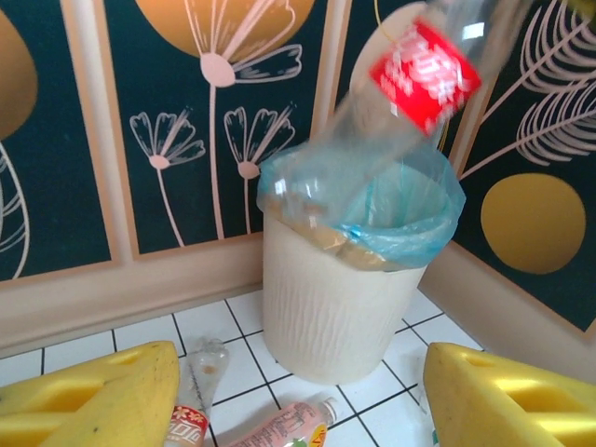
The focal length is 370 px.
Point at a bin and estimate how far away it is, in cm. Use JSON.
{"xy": [340, 289], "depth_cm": 46.4}
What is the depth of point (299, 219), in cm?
42.6
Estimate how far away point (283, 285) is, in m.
0.512
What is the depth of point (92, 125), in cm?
48.8
